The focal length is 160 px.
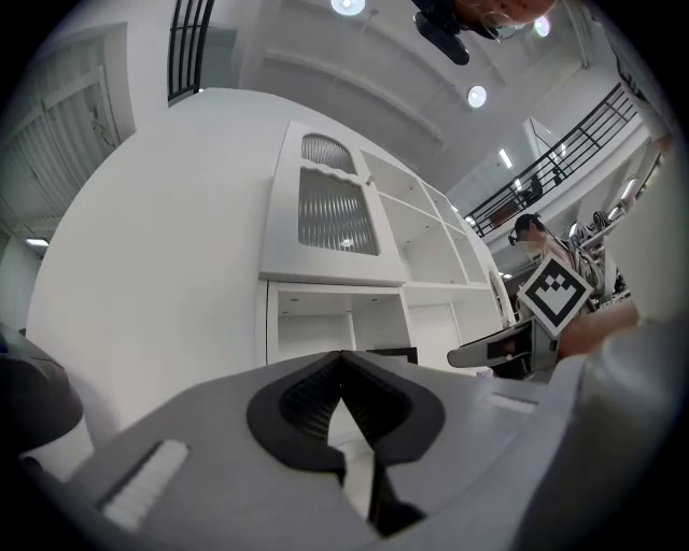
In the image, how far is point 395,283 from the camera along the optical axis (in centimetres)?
33.9

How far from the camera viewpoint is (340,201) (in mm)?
371

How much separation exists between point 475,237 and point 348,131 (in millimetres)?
2104

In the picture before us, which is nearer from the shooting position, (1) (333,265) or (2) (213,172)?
(1) (333,265)

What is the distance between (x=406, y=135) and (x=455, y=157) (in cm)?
159.5

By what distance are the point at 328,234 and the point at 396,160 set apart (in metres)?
1.93

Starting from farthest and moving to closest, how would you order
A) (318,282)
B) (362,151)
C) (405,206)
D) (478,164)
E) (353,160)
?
(478,164) → (362,151) → (405,206) → (353,160) → (318,282)

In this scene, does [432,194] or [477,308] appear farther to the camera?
[432,194]

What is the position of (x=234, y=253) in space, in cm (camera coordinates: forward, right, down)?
(43.9, -33.1, -5.9)

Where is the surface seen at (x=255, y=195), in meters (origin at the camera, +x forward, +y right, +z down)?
(0.557, -0.341, -0.304)

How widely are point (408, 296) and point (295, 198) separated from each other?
403 millimetres

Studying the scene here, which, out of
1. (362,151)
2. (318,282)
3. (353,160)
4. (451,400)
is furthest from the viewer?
(362,151)

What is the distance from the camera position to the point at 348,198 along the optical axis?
0.39 metres

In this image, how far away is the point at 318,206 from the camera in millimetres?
332

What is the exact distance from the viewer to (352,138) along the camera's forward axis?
1363 mm

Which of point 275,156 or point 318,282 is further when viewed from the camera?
point 275,156

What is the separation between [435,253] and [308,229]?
62.0 centimetres

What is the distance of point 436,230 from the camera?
673 mm

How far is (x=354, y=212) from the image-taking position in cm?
37.5

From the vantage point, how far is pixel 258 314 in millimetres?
209

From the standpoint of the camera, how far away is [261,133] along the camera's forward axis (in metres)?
0.76

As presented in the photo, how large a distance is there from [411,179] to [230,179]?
0.88 metres

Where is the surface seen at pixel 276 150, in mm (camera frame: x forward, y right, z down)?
(741, -371, -685)
